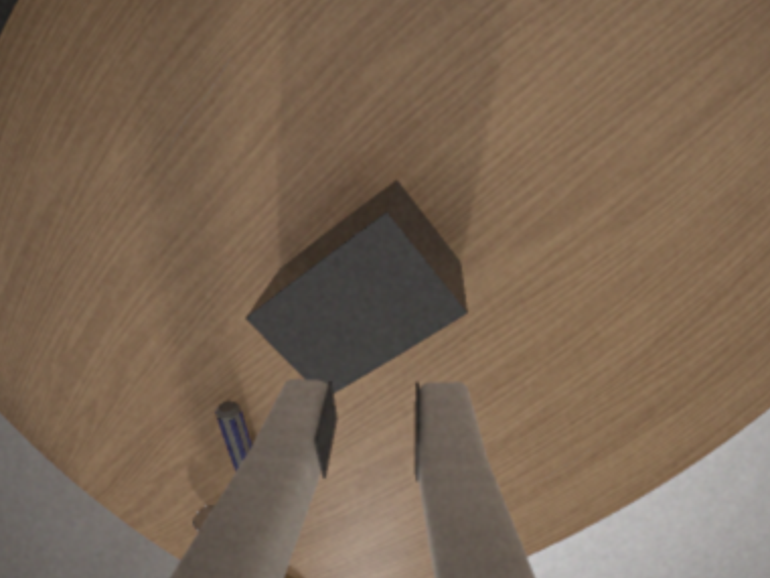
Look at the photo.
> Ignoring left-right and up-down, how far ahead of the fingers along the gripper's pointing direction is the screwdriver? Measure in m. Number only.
0.15
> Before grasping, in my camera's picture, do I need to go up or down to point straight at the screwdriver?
down
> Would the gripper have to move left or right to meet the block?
left
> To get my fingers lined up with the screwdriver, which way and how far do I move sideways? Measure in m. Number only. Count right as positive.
-0.13
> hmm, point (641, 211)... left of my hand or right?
right
